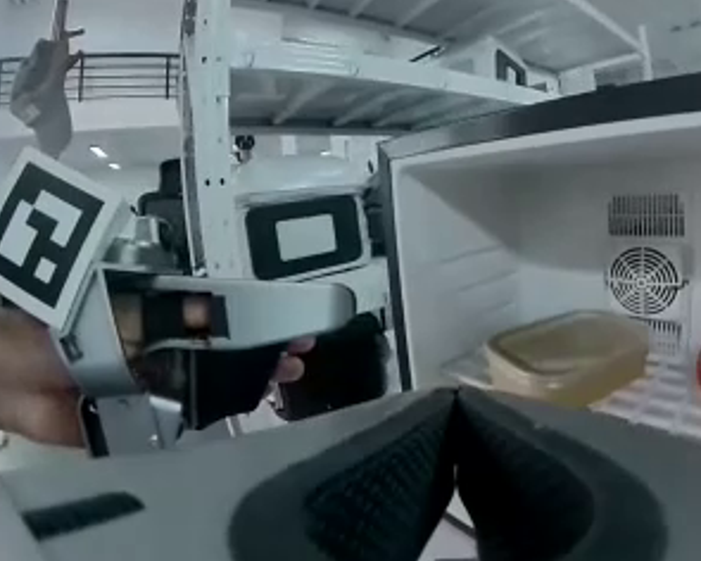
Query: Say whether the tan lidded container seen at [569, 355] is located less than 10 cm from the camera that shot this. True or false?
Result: false
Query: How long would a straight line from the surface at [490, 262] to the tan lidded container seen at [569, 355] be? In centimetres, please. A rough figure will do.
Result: 17 cm
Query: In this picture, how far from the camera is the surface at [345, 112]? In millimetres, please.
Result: 1006 mm
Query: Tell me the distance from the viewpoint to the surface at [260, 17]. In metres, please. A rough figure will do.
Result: 1.02 m
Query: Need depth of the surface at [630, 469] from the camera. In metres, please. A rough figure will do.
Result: 0.06 m
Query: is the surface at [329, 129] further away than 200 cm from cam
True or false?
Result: false
